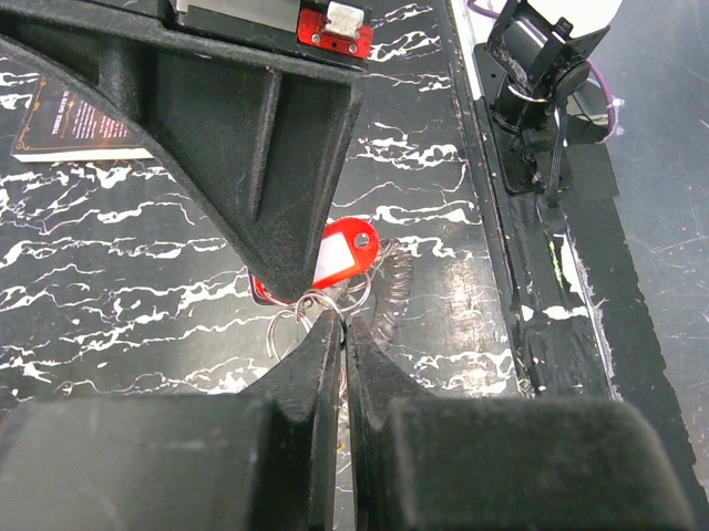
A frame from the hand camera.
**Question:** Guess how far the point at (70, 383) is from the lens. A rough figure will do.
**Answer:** ~44 centimeters

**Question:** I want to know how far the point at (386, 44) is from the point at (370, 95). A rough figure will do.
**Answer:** ~8 centimeters

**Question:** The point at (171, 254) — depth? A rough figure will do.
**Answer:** ~48 centimeters

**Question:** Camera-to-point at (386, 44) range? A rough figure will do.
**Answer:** ~54 centimeters

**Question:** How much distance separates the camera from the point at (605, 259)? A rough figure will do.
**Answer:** ~43 centimeters

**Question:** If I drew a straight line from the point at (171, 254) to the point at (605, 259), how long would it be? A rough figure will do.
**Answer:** ~45 centimeters

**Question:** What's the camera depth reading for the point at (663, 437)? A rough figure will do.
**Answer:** ~38 centimeters

